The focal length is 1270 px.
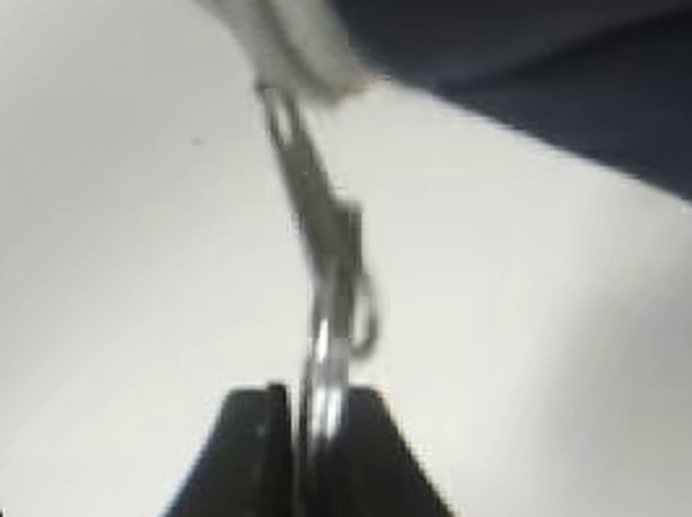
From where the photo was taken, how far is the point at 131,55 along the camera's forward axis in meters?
0.239

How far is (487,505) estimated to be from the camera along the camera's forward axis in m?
0.208

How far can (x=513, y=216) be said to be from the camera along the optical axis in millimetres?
211

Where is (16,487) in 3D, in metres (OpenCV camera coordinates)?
(-0.061, 0.043, 0.239)

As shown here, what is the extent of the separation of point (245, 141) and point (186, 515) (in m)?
0.141

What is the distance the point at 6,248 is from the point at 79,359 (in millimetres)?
27

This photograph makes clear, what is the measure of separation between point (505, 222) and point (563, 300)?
0.052 feet

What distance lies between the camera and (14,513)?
238 mm

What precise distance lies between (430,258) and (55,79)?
84mm

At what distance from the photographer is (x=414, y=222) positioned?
8.52 inches

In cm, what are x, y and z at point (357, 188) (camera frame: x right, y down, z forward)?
(0.2, -1.2, 22.1)

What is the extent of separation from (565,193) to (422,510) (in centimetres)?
12.1

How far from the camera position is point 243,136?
229mm

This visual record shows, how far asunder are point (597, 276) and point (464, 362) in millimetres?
26

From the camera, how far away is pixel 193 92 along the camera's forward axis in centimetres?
23.4

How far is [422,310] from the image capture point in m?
0.214

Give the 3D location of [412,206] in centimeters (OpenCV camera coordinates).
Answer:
(1.1, -0.9, 21.7)

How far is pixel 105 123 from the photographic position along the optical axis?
0.786 feet
